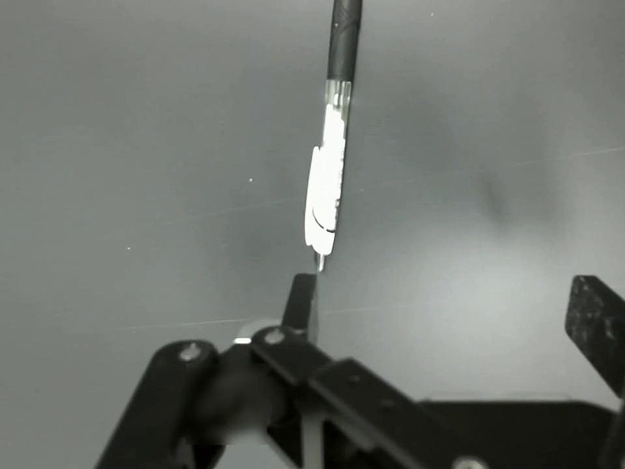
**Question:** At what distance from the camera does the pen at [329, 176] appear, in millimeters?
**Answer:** Roughly 232 mm from the viewpoint.

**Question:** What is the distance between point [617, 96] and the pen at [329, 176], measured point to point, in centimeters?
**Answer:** It's about 13.7 cm.

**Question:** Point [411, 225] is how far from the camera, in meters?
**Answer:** Its depth is about 0.234 m.

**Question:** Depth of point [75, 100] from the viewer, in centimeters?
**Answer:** The camera is 24.2 cm from point [75, 100].

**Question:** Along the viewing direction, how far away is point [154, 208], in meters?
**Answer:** Roughly 0.252 m.

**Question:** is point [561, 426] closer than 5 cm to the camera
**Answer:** no

